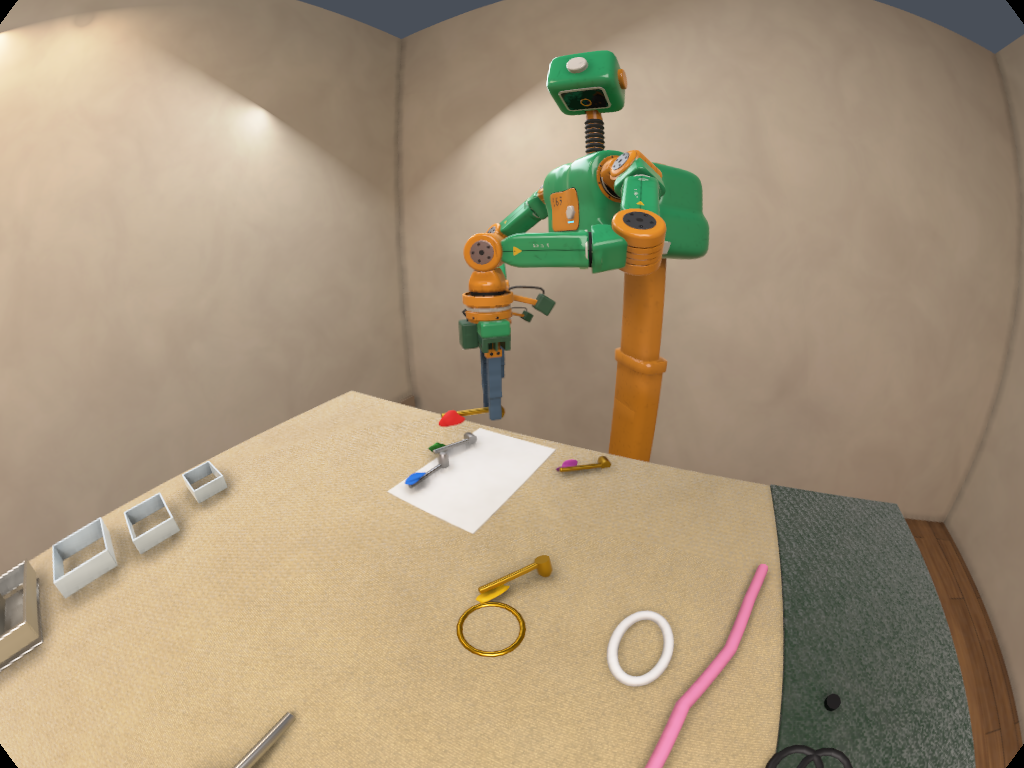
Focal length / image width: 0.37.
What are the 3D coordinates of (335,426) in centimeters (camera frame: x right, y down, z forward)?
(-41.0, 9.9, 80.8)

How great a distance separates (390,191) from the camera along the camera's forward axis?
1.918 m

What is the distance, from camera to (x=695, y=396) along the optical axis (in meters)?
1.582

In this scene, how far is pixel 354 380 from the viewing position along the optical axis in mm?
1970

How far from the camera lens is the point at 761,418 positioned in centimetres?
145.2

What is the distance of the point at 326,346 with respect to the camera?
1762 mm

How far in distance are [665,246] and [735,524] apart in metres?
0.533

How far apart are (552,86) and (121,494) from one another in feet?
6.300

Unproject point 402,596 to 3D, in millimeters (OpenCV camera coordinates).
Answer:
(-132, 255, 391)

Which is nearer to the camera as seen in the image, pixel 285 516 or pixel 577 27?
pixel 285 516

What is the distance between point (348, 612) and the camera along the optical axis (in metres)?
0.358

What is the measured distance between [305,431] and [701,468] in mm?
1696

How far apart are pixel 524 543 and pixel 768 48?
198.5 centimetres

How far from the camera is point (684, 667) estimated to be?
0.283m

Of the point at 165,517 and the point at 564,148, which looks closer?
the point at 165,517

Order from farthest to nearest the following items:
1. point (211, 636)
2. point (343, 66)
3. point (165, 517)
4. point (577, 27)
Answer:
point (343, 66) → point (577, 27) → point (165, 517) → point (211, 636)

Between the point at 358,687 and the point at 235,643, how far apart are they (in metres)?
0.168

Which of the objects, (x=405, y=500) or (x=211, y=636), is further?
(x=405, y=500)

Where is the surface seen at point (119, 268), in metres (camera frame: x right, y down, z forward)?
(-1.403, -0.413, 0.773)

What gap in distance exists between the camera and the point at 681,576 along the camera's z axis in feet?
1.325

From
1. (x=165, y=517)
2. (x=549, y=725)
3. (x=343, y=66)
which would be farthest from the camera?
(x=343, y=66)

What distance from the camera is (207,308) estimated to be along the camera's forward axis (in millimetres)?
1156

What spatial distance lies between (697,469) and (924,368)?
1.279 meters
